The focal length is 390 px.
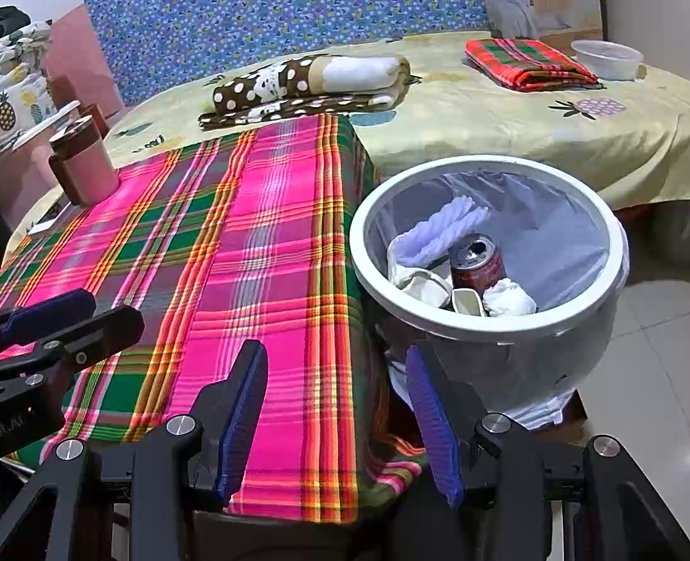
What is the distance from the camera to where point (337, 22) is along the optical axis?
126.4cm

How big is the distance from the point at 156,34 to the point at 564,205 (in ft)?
5.404

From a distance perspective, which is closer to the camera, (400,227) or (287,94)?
(400,227)

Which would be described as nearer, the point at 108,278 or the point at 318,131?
the point at 108,278

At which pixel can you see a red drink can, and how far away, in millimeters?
[477,263], 315 millimeters

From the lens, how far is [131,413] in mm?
236

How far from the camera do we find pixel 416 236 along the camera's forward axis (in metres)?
0.304

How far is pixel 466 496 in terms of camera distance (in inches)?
2.59

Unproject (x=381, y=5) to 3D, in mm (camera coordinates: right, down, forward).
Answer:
(152, -1052, 1213)

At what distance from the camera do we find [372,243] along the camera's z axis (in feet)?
1.137

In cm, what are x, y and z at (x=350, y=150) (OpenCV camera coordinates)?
(0.8, -17.6, 50.3)

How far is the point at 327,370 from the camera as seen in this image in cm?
24.2

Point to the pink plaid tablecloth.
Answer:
[242, 241]

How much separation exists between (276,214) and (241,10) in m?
1.324

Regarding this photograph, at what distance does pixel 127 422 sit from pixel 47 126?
1.271 m

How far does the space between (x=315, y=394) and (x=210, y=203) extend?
303 millimetres

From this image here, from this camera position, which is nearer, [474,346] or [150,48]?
[474,346]

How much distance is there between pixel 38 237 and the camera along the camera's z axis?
49.9 cm

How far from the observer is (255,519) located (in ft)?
0.592

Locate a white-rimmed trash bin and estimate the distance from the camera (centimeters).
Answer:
(615, 241), 26.1 centimeters
